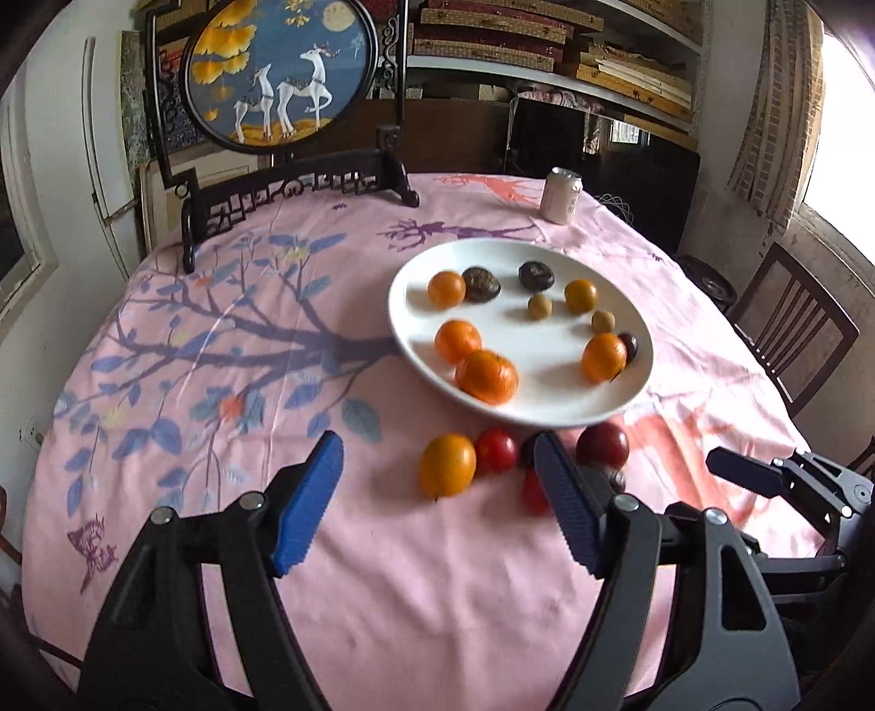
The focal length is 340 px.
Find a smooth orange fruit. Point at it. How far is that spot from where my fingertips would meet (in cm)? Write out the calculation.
Where the fingertips would meet: pixel (437, 434), depth ≈ 13.1 cm
Smooth orange fruit: pixel (487, 376), depth ≈ 22.4 cm
Forward = object depth - fingertip depth = 22.4 - 13.1 = 9.3 cm
Right of the fingertips ≈ 3.4 cm
Down from the fingertips ≈ -1.5 cm
Straight-line distance = √(forward² + right² + down²) = √(9.3² + 3.4² + (-1.5)²) = 10.0 cm
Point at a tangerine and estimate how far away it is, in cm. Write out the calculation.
Position in the image: (457, 339)
Opposite edges: (438, 352), (474, 327)
Size in the image = √((474 - 438)² + (352 - 327)²) = 44 px
True size ≈ 3.5 cm
Depth = focal length × true size / size in the image = 340 × 3.5 / 44 = 27.0 cm
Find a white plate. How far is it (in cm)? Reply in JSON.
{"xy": [554, 396], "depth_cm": 26.2}
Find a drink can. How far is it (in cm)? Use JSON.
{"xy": [563, 186], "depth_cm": 48.2}
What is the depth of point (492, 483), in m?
0.213
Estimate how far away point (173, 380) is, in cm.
24.6
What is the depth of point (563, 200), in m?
0.496
